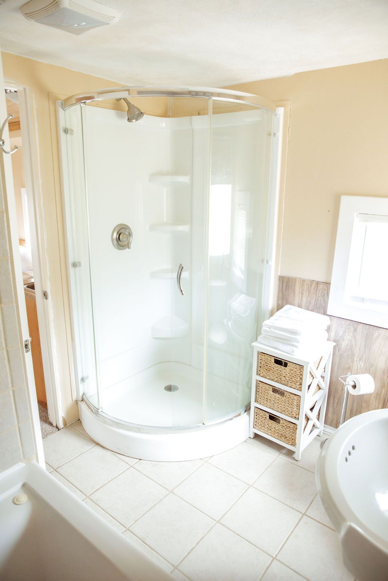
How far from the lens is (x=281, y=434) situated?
2.31m

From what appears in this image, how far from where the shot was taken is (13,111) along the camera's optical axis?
3156 millimetres

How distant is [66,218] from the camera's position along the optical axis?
7.62 feet

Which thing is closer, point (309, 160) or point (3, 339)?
point (3, 339)

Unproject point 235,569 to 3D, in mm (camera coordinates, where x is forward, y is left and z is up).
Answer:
(1650, -178, -1211)

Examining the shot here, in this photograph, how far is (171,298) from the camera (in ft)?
8.95

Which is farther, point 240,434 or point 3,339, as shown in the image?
point 240,434

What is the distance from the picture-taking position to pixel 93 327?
2424 mm

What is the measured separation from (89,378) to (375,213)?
2037 millimetres

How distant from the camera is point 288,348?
2.19m

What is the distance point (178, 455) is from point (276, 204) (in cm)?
167

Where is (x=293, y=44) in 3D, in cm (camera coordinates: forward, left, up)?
(179, -47, 115)

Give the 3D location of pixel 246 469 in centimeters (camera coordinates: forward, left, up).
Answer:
(224, -31, -105)

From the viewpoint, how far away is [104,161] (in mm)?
2400

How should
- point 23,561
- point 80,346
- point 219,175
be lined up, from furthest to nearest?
point 80,346, point 219,175, point 23,561

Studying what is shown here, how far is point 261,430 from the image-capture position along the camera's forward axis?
241 centimetres

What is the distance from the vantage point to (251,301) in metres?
2.50

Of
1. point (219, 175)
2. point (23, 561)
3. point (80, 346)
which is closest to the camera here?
point (23, 561)

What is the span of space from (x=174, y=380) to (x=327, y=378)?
1005 mm

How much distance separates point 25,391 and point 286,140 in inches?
79.5

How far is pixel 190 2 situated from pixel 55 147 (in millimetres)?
1177

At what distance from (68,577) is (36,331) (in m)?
1.76
